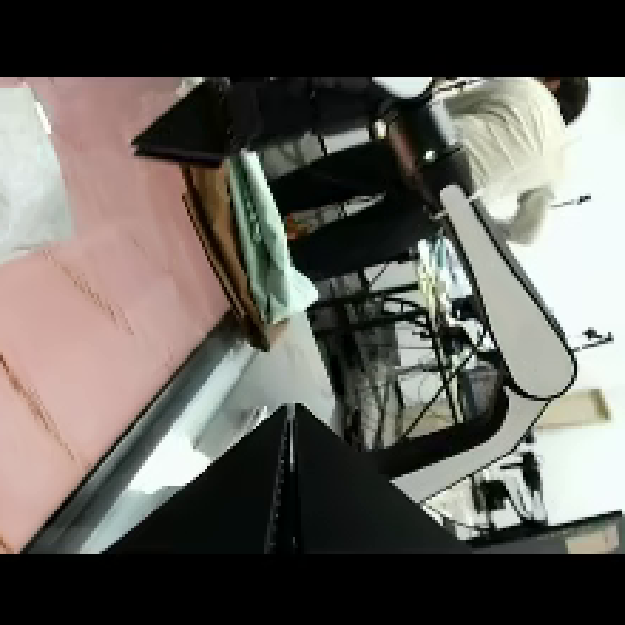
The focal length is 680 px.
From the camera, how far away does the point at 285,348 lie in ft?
3.541

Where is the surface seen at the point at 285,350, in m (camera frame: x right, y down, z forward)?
(-0.043, 0.061, 1.077)

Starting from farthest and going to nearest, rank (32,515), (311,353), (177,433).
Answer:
(311,353), (177,433), (32,515)

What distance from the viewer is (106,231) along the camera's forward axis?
0.671m

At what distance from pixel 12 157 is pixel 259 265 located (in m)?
0.398

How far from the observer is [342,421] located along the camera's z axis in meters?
3.302

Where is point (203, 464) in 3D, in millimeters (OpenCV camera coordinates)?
(-122, 170, 754)

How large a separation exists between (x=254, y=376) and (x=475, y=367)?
2.121m

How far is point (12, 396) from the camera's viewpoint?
0.505m

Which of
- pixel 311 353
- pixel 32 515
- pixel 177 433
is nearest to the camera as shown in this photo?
pixel 32 515

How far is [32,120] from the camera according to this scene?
58.5 cm

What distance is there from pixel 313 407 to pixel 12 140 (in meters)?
0.713

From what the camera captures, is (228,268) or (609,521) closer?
(228,268)

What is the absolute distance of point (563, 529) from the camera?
1.444 meters

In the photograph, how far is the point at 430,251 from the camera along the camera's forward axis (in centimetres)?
281.9

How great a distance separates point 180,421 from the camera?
72.5 centimetres

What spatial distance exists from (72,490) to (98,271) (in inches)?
8.18

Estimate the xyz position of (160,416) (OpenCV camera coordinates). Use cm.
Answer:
(-15.6, 10.7, 69.6)

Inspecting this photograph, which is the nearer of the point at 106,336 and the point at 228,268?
the point at 106,336

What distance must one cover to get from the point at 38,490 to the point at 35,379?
86 millimetres

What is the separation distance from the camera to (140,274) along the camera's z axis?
0.716m

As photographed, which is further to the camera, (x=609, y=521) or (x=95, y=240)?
(x=609, y=521)

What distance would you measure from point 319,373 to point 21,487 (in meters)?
0.762
